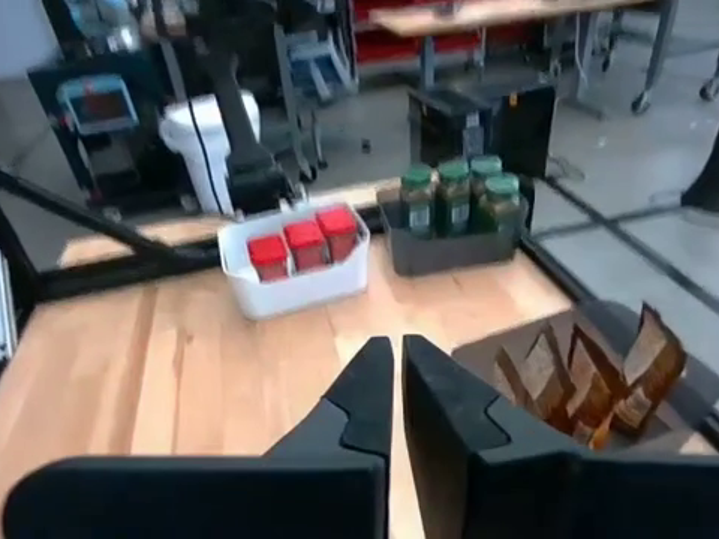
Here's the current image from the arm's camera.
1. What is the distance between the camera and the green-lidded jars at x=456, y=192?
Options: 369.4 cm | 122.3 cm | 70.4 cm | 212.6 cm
70.4 cm
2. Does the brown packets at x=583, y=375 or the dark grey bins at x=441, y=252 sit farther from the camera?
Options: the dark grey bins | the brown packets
the dark grey bins
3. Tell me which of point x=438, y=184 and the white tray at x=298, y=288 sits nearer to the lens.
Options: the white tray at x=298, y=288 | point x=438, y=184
the white tray at x=298, y=288
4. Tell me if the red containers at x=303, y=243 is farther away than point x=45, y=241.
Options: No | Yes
No
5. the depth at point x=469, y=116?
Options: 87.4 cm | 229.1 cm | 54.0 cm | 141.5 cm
229.1 cm
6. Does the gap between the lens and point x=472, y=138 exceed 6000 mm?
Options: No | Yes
No
